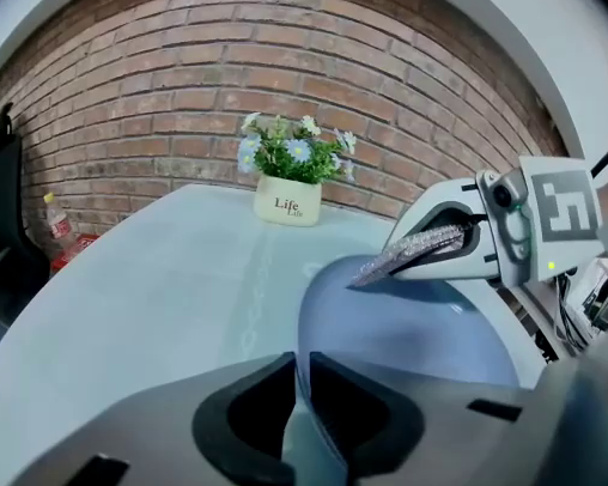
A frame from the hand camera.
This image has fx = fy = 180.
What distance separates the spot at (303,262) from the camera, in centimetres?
Approximately 23.1 centimetres
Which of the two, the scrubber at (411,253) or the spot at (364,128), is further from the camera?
The spot at (364,128)
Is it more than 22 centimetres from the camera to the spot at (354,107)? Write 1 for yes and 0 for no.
1
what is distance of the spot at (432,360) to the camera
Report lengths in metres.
Approximately 0.131 metres
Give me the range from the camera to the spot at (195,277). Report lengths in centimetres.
Approximately 16.7 centimetres
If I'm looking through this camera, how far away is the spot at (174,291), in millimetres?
Approximately 144 millimetres
